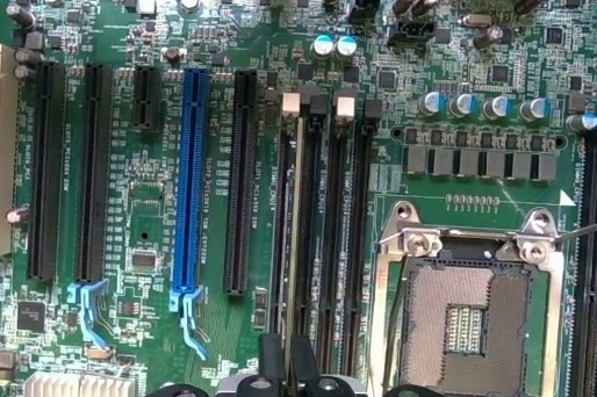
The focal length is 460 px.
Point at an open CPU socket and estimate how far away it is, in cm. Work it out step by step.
Location: (465, 323)
Endpoints: (371, 312), (560, 321)
Span in pixels = √((560 − 371)² + (321 − 312)²) = 189 px
Physical span ≈ 7.8 cm
Distance from the camera = focal length × physical span / span in pixels = 460 × 7.8 / 189 = 19.0 cm
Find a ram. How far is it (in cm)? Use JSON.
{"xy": [286, 231], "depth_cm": 19.0}
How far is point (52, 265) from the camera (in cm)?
19.2
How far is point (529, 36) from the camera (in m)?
0.186
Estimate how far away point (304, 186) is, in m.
0.189
